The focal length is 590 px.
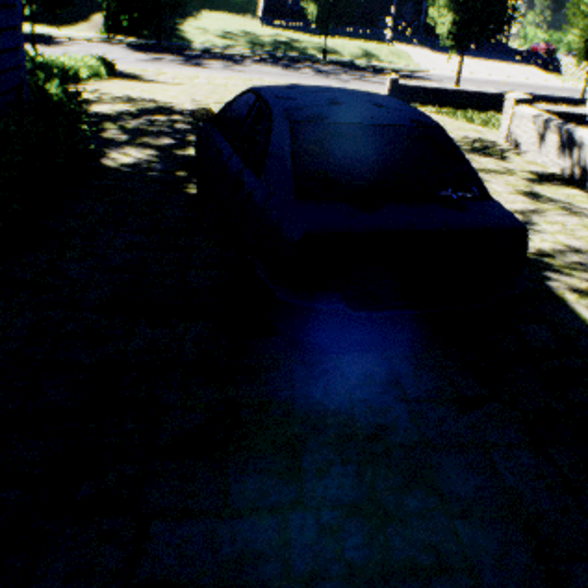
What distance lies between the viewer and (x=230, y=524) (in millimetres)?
3018

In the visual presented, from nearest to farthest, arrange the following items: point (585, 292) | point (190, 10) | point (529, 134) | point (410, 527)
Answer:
1. point (410, 527)
2. point (585, 292)
3. point (529, 134)
4. point (190, 10)

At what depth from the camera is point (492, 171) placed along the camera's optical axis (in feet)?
31.6

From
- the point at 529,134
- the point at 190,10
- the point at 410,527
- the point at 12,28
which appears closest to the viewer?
the point at 410,527

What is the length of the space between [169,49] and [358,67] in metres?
10.6

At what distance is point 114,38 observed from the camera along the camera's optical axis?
33828 mm

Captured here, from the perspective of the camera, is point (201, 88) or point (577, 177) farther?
point (201, 88)

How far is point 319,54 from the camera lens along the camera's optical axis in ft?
123

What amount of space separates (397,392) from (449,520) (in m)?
1.05

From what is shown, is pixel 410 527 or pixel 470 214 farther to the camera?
pixel 470 214

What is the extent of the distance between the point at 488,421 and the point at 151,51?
31.1 m

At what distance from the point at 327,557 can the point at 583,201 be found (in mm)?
7467

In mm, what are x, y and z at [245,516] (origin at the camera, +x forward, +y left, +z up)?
(3059, 217, -1065)

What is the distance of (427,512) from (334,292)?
132 cm

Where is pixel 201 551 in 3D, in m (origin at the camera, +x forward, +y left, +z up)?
(2.88, 0.40, -1.15)

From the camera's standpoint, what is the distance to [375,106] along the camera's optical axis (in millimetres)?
4634

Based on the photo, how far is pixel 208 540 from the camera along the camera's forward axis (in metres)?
2.93

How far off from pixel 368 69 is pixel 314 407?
3243cm

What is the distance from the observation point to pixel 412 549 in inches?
115

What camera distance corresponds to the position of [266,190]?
4.08m

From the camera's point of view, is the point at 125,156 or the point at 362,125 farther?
the point at 125,156

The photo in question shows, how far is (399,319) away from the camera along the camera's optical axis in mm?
3726

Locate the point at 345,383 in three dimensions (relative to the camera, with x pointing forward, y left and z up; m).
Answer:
(4.07, -0.37, -0.58)
